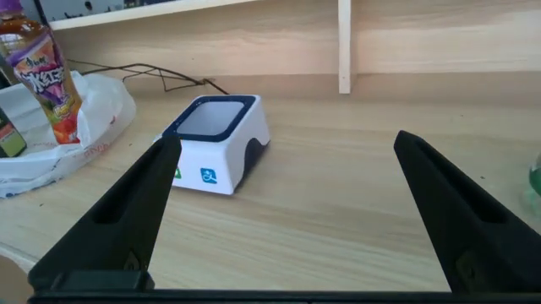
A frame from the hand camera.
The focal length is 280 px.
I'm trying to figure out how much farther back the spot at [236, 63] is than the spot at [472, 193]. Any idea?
The gap is 0.578 m.

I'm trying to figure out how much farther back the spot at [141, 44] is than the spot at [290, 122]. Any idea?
The gap is 0.316 m.

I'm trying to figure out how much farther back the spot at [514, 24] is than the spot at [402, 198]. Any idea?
The gap is 0.155 m.

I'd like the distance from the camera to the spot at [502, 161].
Depth: 0.279 m.

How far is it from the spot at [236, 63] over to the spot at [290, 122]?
0.310 m

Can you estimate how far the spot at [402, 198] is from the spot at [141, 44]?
0.751 m or so.

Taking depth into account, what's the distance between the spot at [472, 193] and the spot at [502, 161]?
That's roughly 0.261 m.

